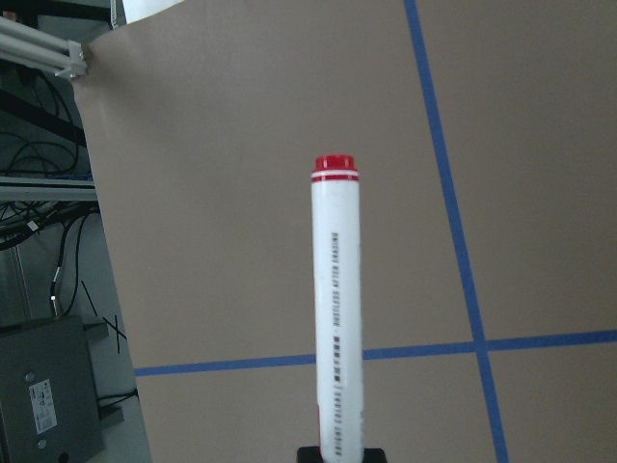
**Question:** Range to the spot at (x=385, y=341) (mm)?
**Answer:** 424

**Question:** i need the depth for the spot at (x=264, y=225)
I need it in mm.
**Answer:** 460

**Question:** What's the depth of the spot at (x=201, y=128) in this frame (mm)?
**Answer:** 479

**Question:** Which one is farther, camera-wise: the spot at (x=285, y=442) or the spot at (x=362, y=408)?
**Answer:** spot at (x=285, y=442)

